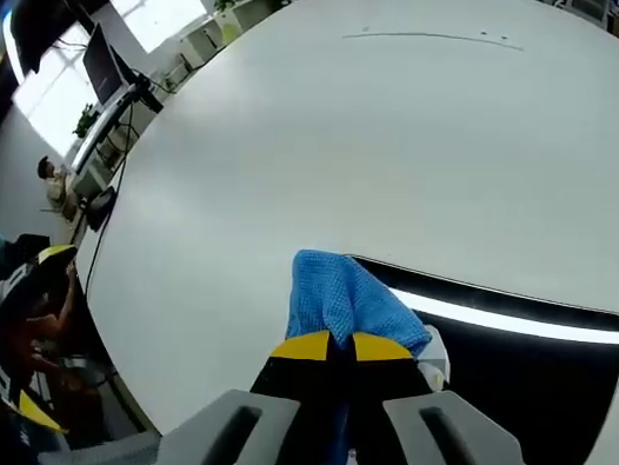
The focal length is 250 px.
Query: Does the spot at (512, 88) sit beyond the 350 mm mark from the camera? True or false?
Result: False.
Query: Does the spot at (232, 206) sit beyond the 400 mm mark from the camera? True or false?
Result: False.
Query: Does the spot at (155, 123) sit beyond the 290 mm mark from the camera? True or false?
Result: True.
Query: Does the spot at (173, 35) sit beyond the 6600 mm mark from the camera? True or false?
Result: False.
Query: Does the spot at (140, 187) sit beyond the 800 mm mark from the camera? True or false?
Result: False.
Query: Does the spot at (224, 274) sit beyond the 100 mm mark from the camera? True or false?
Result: True.
